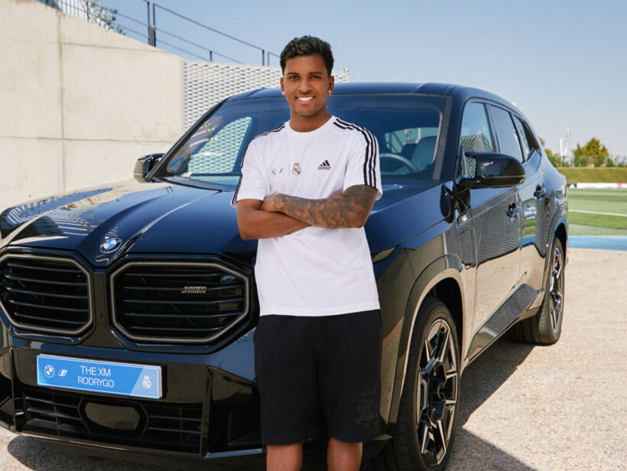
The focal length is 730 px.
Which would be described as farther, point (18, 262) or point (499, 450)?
point (499, 450)

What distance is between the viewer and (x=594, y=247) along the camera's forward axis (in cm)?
1311

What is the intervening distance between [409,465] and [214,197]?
1344mm

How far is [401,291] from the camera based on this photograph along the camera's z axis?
2660mm

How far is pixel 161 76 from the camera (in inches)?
448

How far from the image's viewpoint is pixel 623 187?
1980 inches

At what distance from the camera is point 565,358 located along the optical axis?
5.38m

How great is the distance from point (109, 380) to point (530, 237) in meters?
3.05

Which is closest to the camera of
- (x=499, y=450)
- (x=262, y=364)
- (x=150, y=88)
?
(x=262, y=364)

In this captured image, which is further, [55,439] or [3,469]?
[3,469]

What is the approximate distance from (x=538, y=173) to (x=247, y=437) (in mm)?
3433

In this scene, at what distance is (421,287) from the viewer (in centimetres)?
283

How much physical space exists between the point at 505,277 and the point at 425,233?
138cm

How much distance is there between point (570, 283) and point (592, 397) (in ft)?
15.5

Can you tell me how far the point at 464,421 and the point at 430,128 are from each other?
1.57 m

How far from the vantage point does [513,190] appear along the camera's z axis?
440cm

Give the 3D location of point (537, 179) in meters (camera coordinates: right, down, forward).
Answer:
(1.54, -0.38, 5.09)

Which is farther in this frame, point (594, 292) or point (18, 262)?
point (594, 292)

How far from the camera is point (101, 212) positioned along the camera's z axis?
2932mm

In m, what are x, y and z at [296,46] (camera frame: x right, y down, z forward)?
(-0.06, -0.63, 2.43)

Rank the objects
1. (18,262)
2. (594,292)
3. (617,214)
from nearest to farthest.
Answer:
(18,262) → (594,292) → (617,214)

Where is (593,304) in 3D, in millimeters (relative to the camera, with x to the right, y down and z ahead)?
(2825, 697, 7512)

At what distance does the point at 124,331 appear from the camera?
8.42 ft
